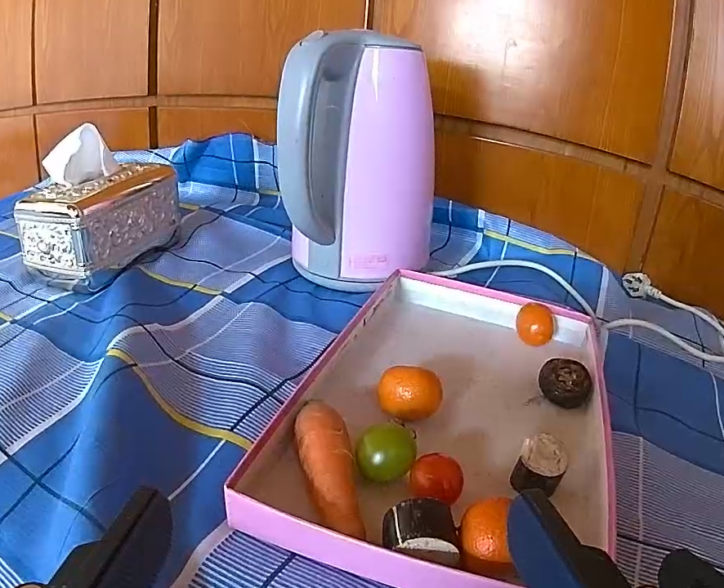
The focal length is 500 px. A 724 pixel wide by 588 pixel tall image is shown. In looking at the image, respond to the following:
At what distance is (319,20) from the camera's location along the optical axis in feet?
2.039

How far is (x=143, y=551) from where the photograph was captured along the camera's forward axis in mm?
82

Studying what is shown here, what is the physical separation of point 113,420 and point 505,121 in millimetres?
545

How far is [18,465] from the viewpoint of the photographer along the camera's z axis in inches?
9.42

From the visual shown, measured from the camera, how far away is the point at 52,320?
0.403 m

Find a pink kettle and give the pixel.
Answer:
(359, 160)

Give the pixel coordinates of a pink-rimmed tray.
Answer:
[414, 573]

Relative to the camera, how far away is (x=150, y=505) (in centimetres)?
9.0

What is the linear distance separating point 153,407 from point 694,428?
42.1 cm

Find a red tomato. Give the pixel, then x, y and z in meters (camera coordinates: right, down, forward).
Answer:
(435, 475), at (0.039, 0.093, 0.245)

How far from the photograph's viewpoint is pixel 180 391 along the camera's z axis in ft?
1.069

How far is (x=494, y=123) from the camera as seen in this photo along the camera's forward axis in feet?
1.949

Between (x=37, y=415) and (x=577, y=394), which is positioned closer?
(x=37, y=415)

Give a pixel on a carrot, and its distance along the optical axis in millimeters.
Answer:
[325,467], 241 millimeters

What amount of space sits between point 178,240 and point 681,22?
0.675 meters

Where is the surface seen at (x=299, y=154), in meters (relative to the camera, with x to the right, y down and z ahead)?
(-0.048, -0.110, 0.382)

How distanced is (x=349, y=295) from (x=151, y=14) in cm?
62.5

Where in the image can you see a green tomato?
[385, 454]

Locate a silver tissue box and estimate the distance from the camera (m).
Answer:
(99, 224), 0.447 m

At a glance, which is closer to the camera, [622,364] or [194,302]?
[622,364]

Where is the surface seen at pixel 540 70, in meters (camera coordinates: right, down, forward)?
(0.218, -0.278, 0.544)

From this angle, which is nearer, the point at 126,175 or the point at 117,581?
the point at 117,581

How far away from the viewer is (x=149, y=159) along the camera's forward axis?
0.770 meters
